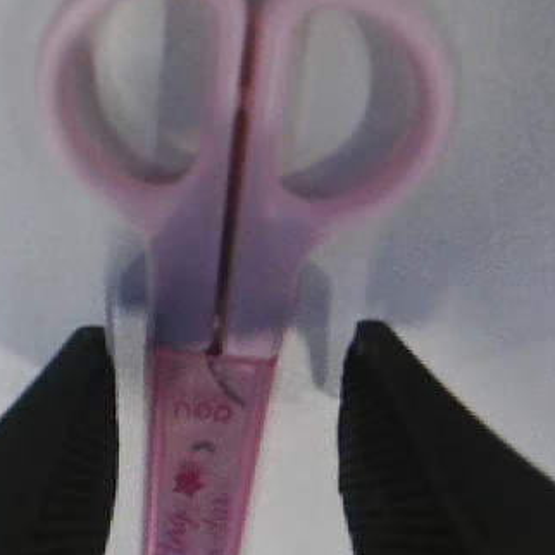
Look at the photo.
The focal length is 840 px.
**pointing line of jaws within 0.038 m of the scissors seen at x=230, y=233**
yes

